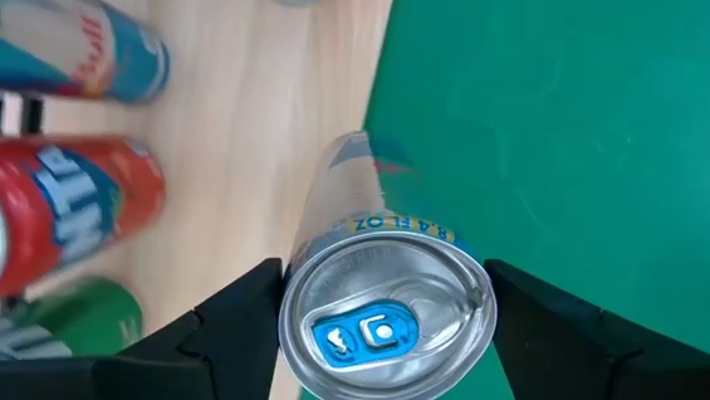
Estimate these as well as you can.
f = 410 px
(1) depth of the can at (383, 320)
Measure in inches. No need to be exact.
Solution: 3
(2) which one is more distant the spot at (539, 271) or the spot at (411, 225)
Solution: spot at (539, 271)
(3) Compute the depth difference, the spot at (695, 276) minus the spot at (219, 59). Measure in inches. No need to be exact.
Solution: 3
